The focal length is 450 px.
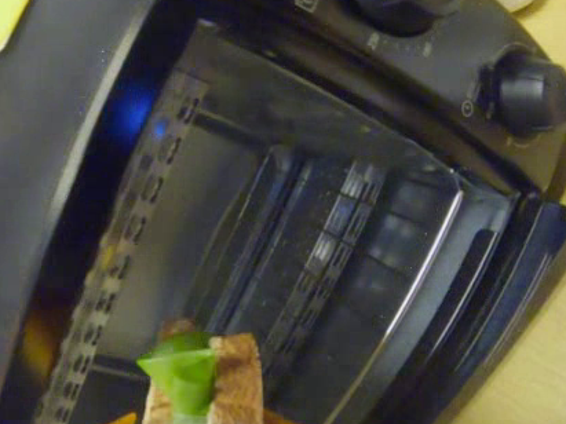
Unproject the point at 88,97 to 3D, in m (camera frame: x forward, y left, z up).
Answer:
(0.468, 0.221, 0.159)

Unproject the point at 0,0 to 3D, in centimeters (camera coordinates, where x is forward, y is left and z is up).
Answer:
(40.5, 32.6, 31.4)

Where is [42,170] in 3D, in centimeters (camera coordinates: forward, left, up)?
(47.2, 28.6, 6.2)

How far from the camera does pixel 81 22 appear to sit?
445 millimetres

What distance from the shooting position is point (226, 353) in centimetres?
12.7

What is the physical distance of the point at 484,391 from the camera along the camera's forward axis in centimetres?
19.2

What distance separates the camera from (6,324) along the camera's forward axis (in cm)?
49.2

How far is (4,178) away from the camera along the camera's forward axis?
1.508 feet

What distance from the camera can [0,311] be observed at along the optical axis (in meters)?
0.486

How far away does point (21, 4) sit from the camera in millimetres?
416

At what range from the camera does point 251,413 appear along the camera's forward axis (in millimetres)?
112

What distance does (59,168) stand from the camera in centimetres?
47.8
